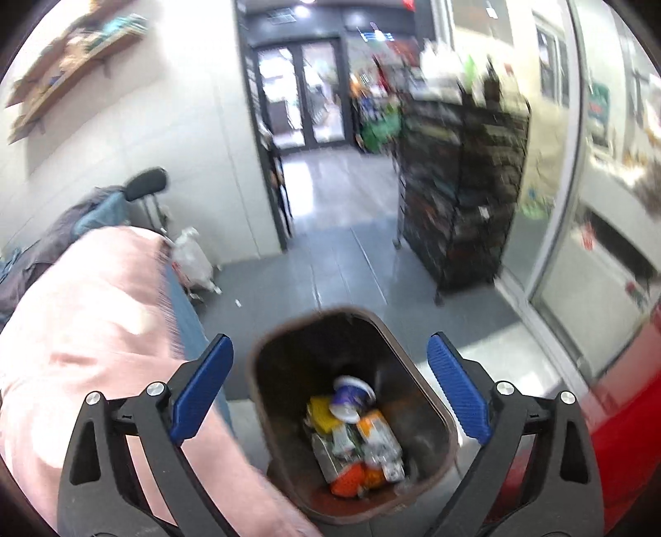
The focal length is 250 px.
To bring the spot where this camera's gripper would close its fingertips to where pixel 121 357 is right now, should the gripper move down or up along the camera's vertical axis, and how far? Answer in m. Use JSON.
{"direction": "down", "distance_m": 0.035}

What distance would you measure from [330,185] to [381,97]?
6.759 ft

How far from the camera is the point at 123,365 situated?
13.7cm

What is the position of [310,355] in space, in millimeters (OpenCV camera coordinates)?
(-37, 155, 432)

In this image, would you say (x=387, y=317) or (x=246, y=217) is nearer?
(x=387, y=317)

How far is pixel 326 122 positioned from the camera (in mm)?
3827

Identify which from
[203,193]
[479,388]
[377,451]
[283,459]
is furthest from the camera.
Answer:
[203,193]

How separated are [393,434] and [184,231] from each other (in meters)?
1.302

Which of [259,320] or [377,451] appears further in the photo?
[259,320]

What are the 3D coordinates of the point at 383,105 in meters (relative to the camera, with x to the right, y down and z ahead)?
(0.818, -2.586, 3.416)

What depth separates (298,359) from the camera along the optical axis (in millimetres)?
423

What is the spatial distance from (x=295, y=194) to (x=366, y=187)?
2.473 ft

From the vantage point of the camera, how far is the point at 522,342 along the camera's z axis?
803mm

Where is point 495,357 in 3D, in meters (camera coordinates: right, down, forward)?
(0.627, 0.346, 0.786)

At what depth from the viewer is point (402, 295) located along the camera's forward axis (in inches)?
43.85

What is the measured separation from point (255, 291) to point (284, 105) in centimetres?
365.6

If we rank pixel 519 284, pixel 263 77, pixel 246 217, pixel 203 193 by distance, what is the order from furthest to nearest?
pixel 263 77, pixel 246 217, pixel 203 193, pixel 519 284

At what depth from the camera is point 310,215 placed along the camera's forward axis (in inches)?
85.08

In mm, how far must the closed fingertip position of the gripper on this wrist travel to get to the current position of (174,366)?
149

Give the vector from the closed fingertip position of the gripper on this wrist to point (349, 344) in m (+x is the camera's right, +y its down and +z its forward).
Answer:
(0.030, 0.098, 0.303)

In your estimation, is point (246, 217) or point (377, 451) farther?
point (246, 217)

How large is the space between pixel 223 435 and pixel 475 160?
35.87 inches

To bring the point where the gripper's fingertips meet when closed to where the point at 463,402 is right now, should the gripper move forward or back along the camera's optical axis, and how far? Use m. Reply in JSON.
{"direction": "back", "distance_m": 0.052}

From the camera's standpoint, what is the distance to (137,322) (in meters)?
0.205

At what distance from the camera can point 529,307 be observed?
841 millimetres

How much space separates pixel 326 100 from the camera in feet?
11.735

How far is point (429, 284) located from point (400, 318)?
25.4 centimetres
